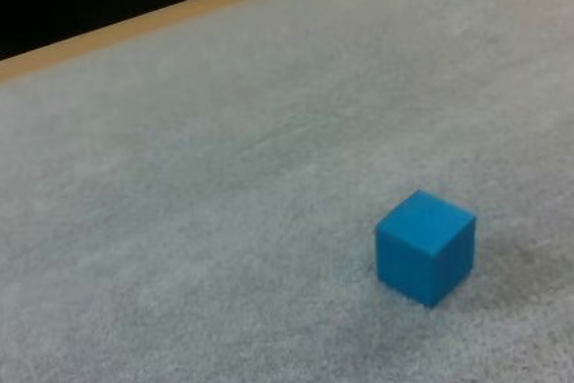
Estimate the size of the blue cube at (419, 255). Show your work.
Actual size ≈ 4.9 cm
Opposite edges: (400, 292), (447, 202)
Size in pixels = √((447 - 400)² + (292 - 202)²) = 102 px
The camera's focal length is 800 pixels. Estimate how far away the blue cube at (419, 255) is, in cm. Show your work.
Distance = focal length × actual size / size in pixels = 800 × 4.9 / 102 = 38.4 cm
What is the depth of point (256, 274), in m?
0.42
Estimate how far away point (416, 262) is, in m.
0.38
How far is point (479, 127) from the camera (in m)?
0.49
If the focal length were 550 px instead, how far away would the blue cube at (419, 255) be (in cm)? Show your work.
Distance = focal length × actual size / size in pixels = 550 × 4.9 / 102 = 26.4 cm
